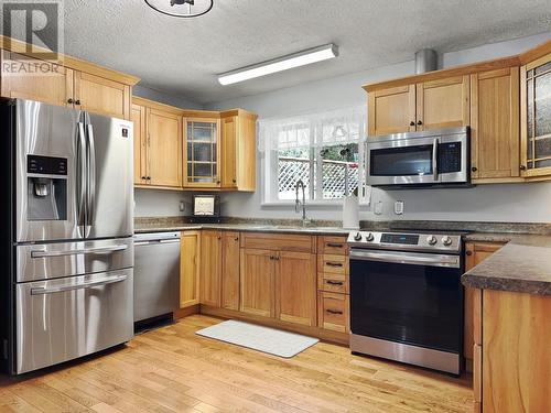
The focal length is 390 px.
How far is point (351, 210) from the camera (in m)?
3.576
